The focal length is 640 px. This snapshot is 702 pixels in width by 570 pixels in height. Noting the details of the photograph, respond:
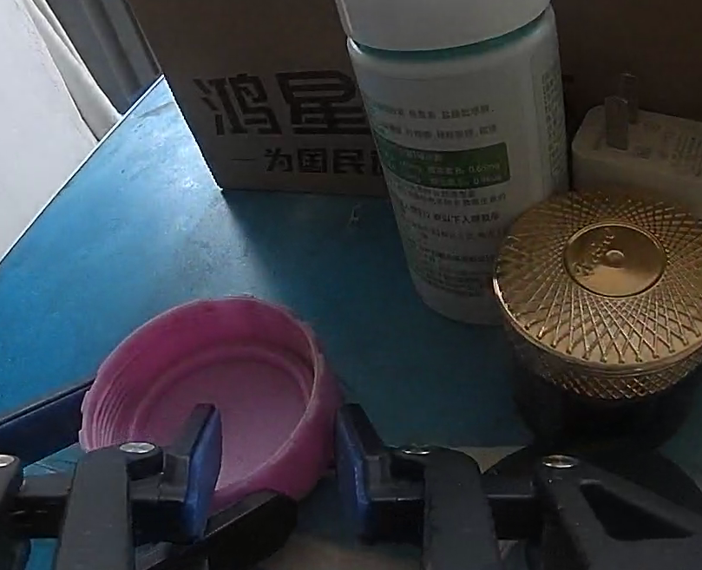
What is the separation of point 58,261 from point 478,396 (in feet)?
0.655

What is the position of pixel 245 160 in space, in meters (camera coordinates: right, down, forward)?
(-0.043, -0.051, 0.259)

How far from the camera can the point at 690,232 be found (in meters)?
0.136

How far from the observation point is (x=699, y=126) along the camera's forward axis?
0.161 metres

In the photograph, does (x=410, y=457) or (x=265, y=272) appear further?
(x=265, y=272)

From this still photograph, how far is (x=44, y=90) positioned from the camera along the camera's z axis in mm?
925

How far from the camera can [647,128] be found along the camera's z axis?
0.538ft

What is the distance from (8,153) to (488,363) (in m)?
0.922

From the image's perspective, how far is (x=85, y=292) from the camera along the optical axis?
0.834ft

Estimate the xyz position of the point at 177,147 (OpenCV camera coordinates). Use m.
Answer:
(-0.088, -0.070, 0.315)

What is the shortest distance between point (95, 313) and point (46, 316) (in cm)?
2.7

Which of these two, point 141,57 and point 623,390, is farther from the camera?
point 141,57

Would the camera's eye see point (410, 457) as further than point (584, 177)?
No

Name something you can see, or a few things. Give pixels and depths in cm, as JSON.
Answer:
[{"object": "gold-lidded jar", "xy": [613, 305], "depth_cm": 12.9}, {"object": "white pill bottle", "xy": [455, 124], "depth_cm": 14.1}, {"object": "white plug adapter", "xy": [650, 157], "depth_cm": 15.5}]

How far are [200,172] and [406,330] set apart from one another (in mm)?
144

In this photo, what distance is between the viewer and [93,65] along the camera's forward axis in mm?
1057

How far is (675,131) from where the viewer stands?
6.32 inches

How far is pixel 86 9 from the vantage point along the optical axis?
101.3 cm
